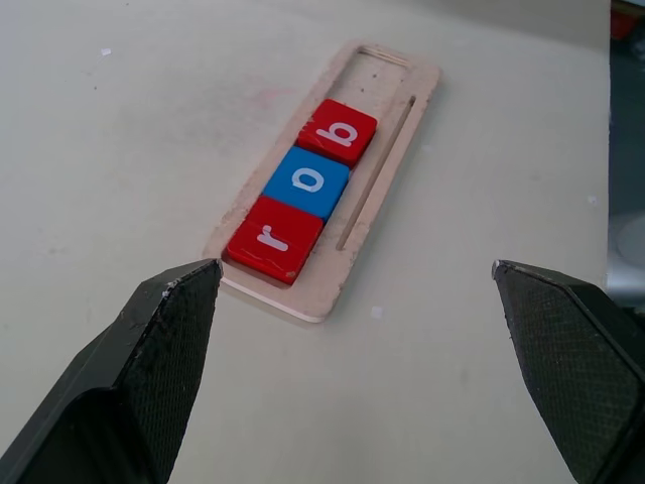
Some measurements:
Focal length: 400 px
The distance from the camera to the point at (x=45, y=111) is 200 mm.
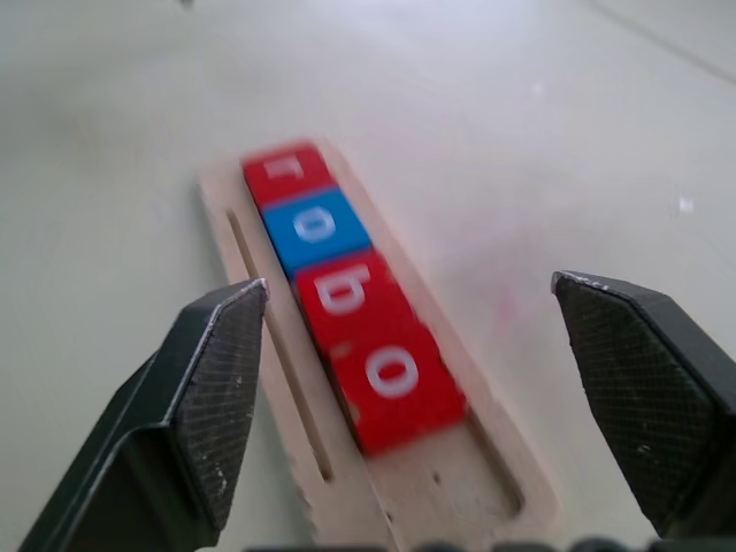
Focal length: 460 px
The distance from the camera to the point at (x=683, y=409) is 62 mm.
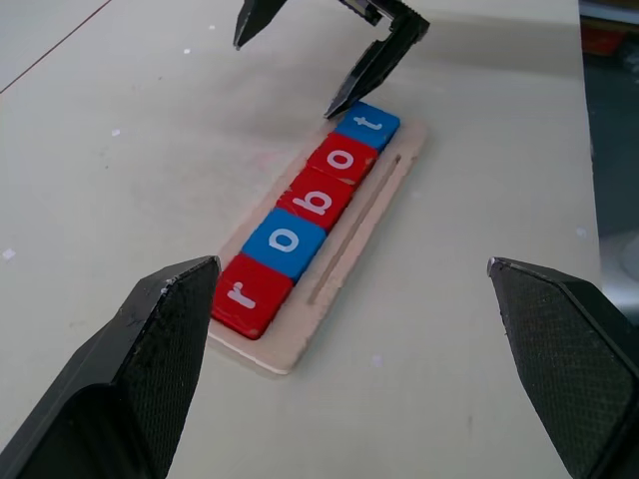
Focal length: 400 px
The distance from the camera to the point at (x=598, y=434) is 64 mm.
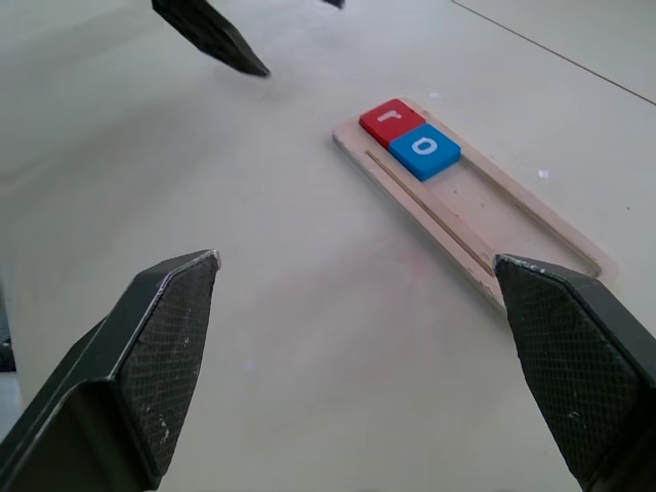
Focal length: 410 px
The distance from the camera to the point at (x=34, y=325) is 217 mm.
